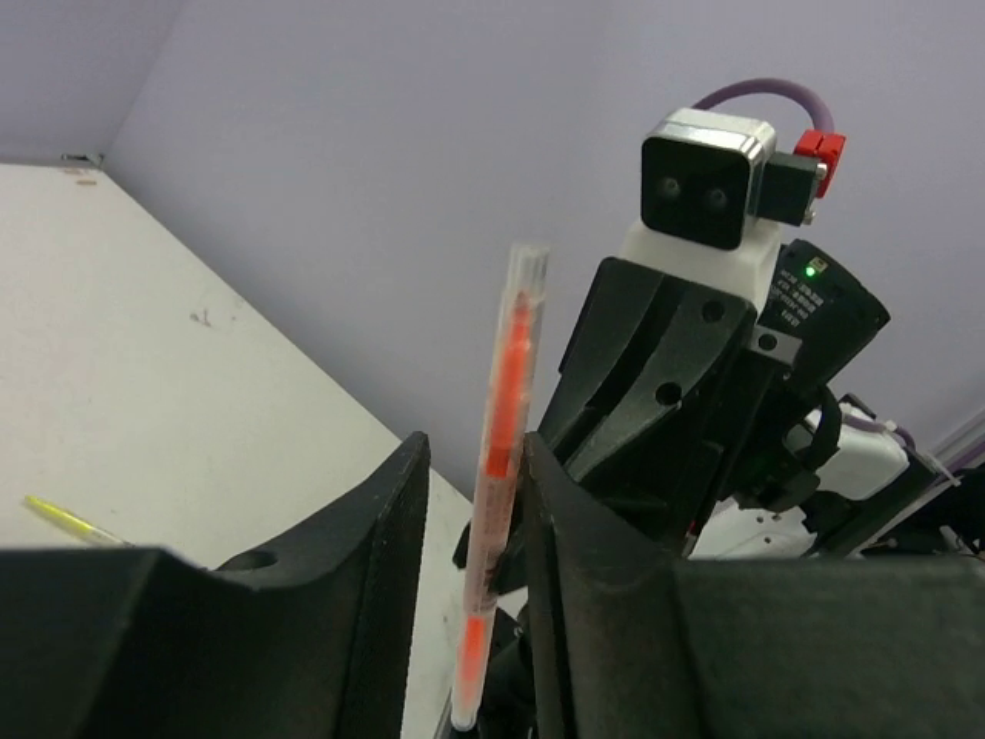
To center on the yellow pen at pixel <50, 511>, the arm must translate left.
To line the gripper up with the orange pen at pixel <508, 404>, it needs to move 0.4 inches right.
